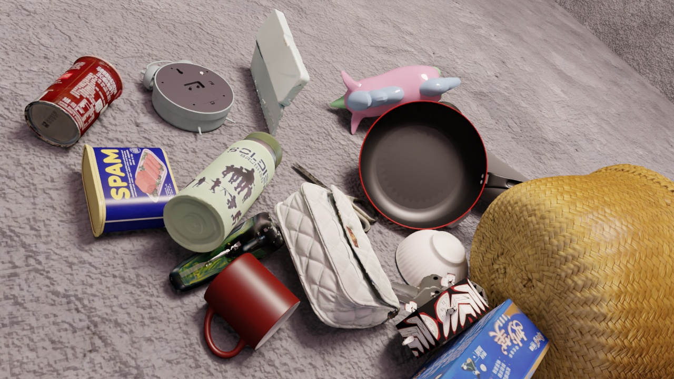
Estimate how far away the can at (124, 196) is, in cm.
59.5
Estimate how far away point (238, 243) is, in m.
0.562
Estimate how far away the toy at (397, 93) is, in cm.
92.9
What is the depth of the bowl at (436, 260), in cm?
74.3
